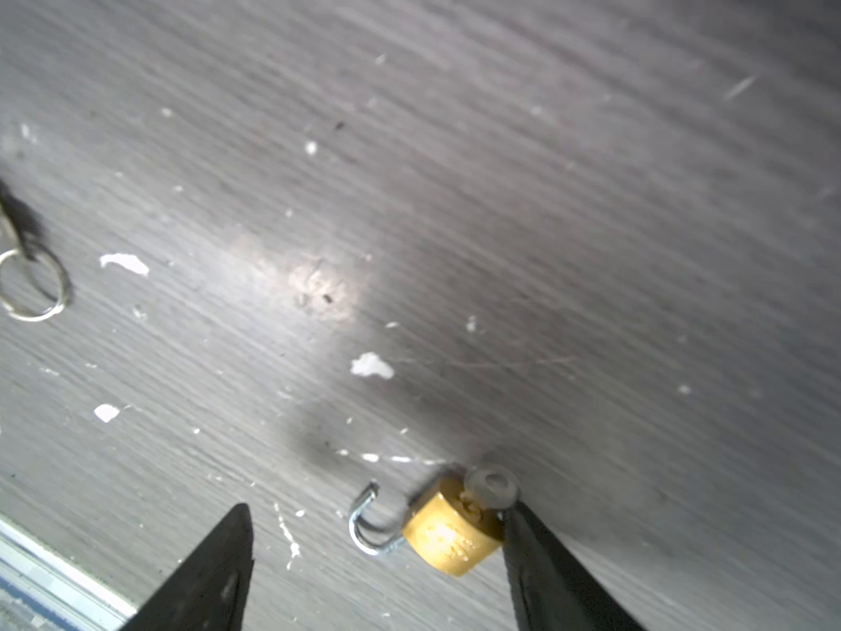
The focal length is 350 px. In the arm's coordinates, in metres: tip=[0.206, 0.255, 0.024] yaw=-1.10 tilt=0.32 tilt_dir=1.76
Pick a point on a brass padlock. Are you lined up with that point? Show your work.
Brass padlock: pixel (453, 527)
Going straight down, the gripper lands at: (388, 485)
Offset right in the picture ≈ 0.020 m
Offset up in the picture ≈ 0.001 m
Picture right, in the arm's axes = (cos(yaw), sin(yaw)) = (cos(-1.10), sin(-1.10)) = (0.454, -0.891)
Picture up, in the arm's axes = (-sin(yaw), cos(yaw)) = (0.891, 0.454)
Move = offset right · picture right + offset up · picture up = 0.020 · (0.454, -0.891) + 0.001 · (0.891, 0.454) = (0.010, -0.017) m
New position = tip + move = (0.206, 0.255) + (0.010, -0.017) = (0.216, 0.238) m
Distance to move = √(0.010² + (-0.017)²) = 0.01972 m
Lined up (within 0.02 m)? 0.01972 < 0.02, so yes
